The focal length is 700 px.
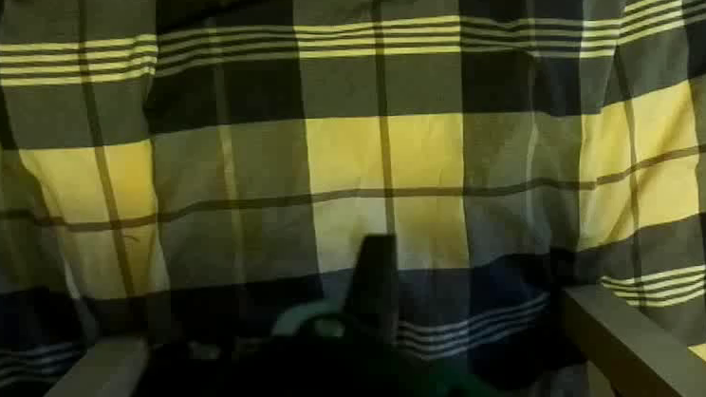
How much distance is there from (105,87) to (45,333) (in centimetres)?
26.3

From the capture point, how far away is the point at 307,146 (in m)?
0.699

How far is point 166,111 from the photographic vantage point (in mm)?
692

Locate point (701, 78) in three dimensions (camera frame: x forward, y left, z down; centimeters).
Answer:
(70.3, -37.3, -12.9)

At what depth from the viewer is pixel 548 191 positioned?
714 millimetres

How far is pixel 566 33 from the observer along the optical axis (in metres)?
0.674

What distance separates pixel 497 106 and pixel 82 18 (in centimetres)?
40.1

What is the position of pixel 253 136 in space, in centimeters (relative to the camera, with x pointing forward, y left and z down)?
(69.5, 9.4, -6.1)

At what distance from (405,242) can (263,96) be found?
7.91 inches

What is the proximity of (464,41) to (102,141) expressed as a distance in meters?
0.359

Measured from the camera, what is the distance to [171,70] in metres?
0.689

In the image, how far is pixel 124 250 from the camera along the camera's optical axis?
72.8cm

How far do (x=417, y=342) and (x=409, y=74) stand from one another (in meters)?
0.271

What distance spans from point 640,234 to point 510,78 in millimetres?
239

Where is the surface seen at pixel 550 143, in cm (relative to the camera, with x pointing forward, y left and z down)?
(69.8, -20.4, -5.6)

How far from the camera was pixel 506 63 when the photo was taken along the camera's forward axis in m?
0.669

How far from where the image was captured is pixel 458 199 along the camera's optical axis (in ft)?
2.297

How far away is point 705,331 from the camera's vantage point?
75.9cm
